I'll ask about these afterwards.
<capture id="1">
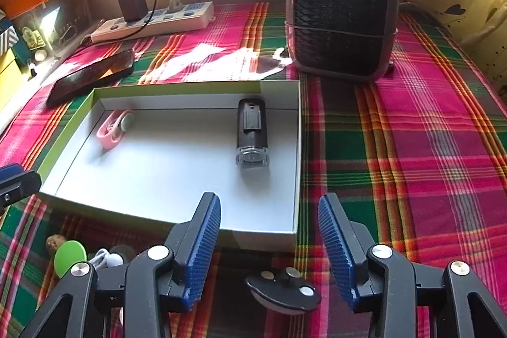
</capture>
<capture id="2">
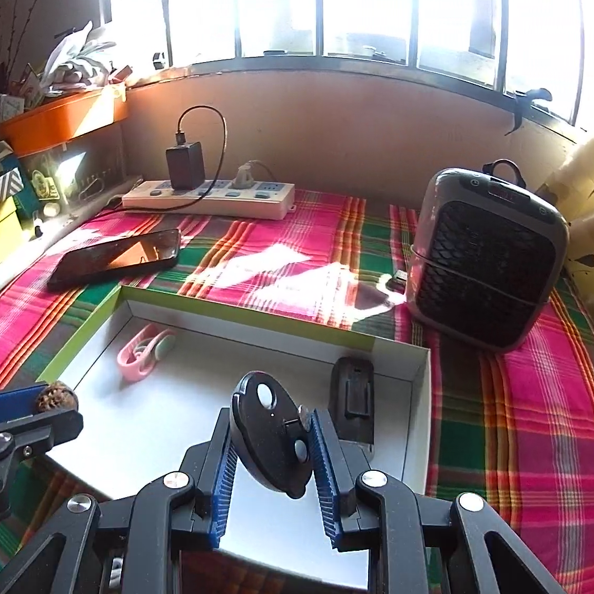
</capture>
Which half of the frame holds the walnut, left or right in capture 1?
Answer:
left
